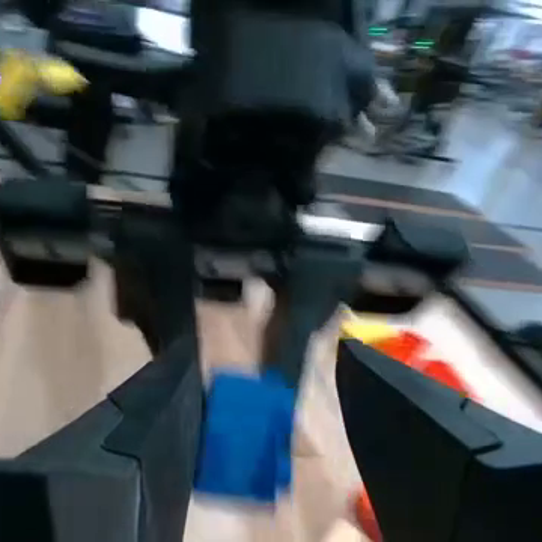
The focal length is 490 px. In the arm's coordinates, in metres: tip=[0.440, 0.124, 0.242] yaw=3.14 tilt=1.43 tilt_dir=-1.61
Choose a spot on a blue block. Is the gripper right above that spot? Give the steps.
Blue block: at (241, 434)
Where the gripper would land: (245, 436)
Gap right in the picture: about -0.001 m
Gap up in the picture: about 0.001 m
Picture right, in the arm's axes = (cos(yaw), sin(yaw)) = (cos(3.14), sin(3.14)) = (-1.000, 0.002)
Picture up, in the arm's axes = (-sin(yaw), cos(yaw)) = (-0.002, -1.000)
Move = gap right * picture right + gap up * picture up = -0.001 * (-1.000, 0.002) + 0.001 * (-0.002, -1.000) = (0.001, -0.001) m
Target = tip + move = (0.440, 0.124) + (0.001, -0.001) = (0.441, 0.123) m
Length of the move = sqrt(0.001^2 + (-0.001)^2) = 0.001 m
Lined up (within 0.02 m)? 0.001 < 0.02, so yes
